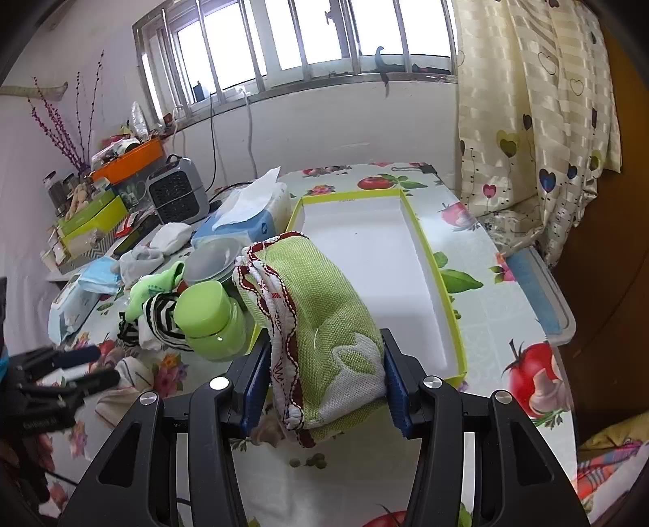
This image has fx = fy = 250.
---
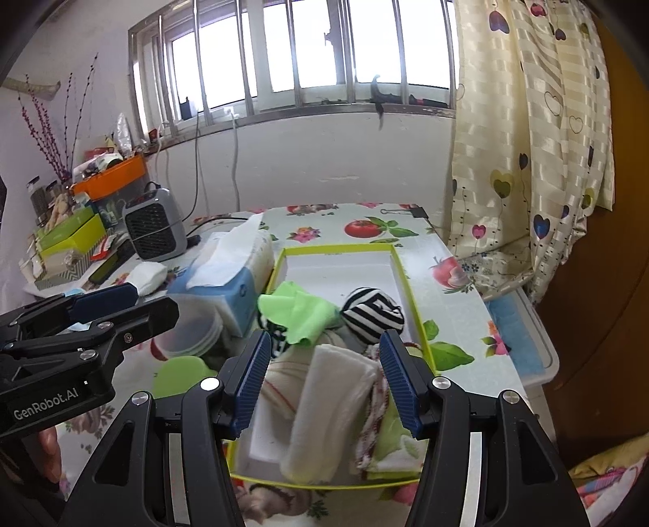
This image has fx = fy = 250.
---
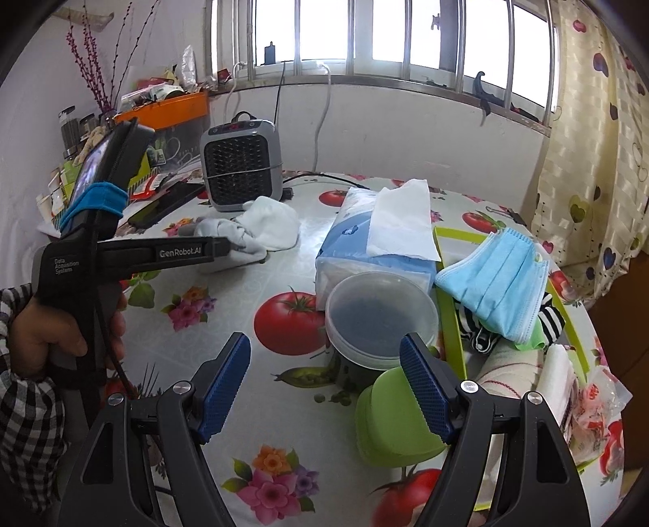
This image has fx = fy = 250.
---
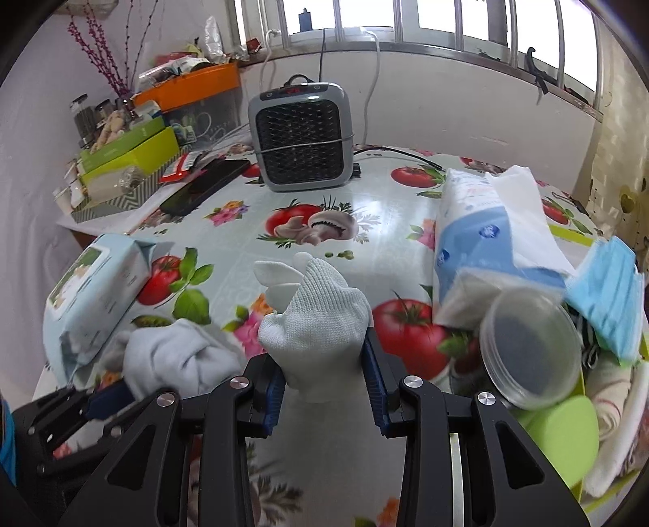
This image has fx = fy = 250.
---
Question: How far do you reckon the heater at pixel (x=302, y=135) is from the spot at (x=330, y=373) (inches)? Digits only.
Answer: 9.7

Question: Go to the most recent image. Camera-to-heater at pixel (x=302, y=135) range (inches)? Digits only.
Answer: 9.7

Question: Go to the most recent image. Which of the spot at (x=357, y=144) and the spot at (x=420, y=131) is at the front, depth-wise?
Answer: spot at (x=357, y=144)

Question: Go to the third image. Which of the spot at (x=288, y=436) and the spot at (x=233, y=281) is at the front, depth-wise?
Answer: spot at (x=288, y=436)

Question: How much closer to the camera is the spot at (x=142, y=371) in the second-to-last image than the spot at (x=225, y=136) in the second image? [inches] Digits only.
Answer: 17.2

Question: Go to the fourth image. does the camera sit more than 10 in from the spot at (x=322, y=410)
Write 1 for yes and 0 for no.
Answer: 0

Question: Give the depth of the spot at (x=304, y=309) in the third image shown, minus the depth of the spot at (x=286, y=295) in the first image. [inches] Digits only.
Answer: 4.3

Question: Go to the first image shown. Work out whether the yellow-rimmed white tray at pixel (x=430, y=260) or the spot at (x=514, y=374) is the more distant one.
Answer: yellow-rimmed white tray at pixel (x=430, y=260)

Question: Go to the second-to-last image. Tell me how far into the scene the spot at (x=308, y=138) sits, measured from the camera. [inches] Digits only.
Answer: 23.7

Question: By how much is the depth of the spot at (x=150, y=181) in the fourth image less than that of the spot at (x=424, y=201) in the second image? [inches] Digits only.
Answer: 11.0

